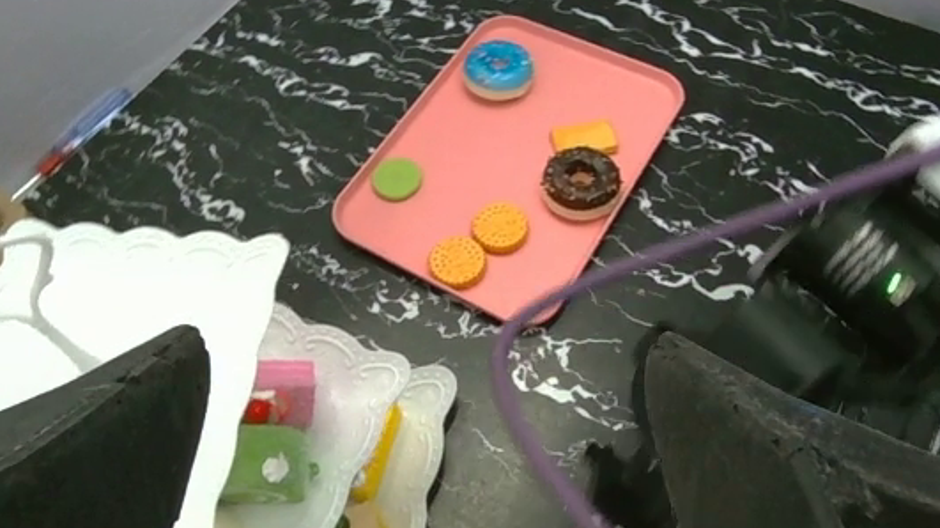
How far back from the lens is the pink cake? about 42.8 centimeters
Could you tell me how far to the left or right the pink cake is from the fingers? 8.1 centimeters to the left
